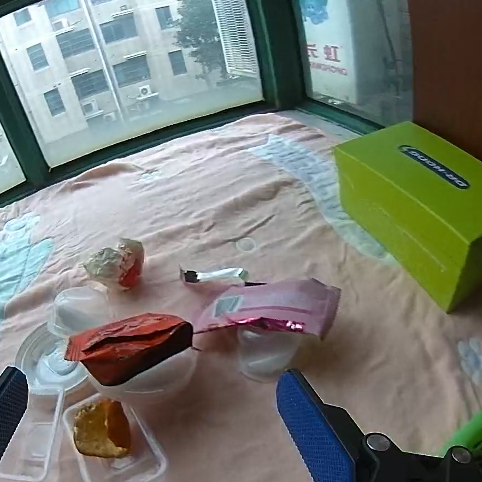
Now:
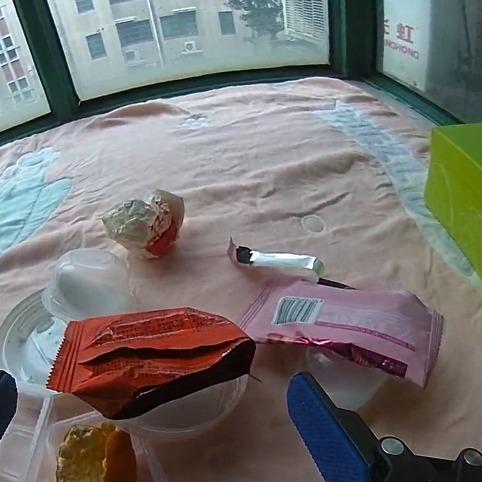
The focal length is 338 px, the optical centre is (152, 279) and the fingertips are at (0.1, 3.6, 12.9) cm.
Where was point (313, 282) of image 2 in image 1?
[241, 285]
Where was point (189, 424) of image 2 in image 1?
[160, 386]
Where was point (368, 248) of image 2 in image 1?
[290, 254]
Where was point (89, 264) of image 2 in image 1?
[79, 297]
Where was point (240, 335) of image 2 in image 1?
[181, 321]
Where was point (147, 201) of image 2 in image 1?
[115, 248]
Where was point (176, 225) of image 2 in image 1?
[139, 263]
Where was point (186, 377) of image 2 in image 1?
[149, 349]
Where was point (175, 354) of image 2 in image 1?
[141, 338]
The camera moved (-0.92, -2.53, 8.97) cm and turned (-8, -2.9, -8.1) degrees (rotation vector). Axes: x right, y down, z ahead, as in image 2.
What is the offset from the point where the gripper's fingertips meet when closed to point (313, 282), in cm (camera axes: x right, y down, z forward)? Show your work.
In image 1: (241, 285)
Lens distortion: too large to triangulate
Estimated depth: about 20.8 cm
Right of the camera: about 10.8 cm
Down from the camera: about 0.2 cm
Offset = (right, down, depth) - fingertips = (10.8, 0.2, 20.8) - (0.1, 3.6, 12.9) = (10.7, -3.4, 7.9) cm
Would the fingertips close on that exact spot? no
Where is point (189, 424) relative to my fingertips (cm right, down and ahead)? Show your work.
In image 1: (160, 386)
Lens distortion: noticeable, but triangulation still works here
Without the rotation = (160, 386) rotated by (8, 2.9, 8.1) degrees = (165, 337)
Parallax in y = 337 - 424 = -87 px
Pixels from centre = 337 - 279 = 58 px
Depth = (focal length * move down - pixels from centre * move ahead) / parallax = (338 * (-2.53) - 58 * 8.97) / (-87) = (-855.14 - 520.26) / (-87) = -1375.4 / (-87) = 15.8 cm
Right of the camera: about 1.9 cm
Down from the camera: about 7.3 cm
Offset = (right, down, depth) - fingertips = (1.9, 7.3, 15.8) - (0.1, 3.6, 12.9) = (1.8, 3.7, 2.9) cm
Would the fingertips close on that exact spot? no
